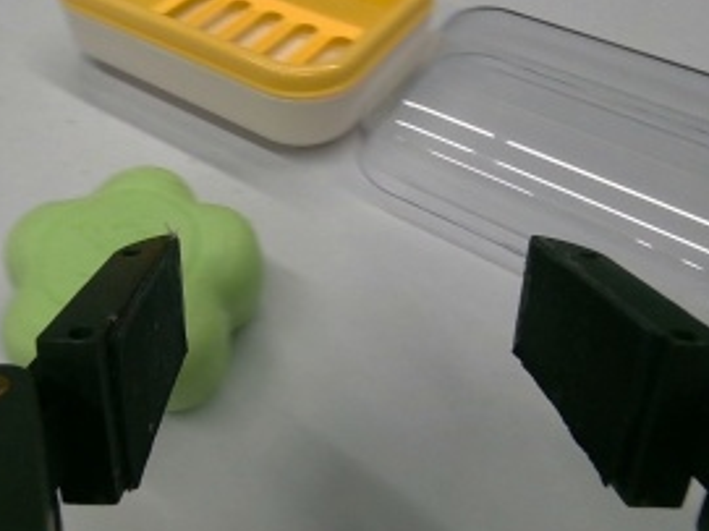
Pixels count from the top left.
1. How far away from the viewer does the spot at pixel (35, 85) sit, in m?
0.216 m
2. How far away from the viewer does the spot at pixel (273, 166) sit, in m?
0.198 m
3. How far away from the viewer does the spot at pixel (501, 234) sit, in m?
0.187 m
